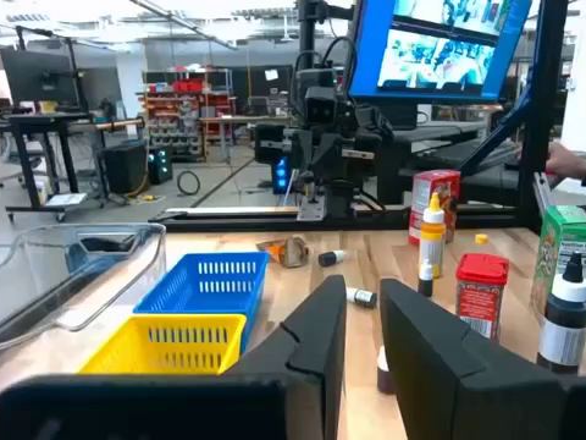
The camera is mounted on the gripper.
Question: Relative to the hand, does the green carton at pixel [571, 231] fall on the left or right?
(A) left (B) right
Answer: B

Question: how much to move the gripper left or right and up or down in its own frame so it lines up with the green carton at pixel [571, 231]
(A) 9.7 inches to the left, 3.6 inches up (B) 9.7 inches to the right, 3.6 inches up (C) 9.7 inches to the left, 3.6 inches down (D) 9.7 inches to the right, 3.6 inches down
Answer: D

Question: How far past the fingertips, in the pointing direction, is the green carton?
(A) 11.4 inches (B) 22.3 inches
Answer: A

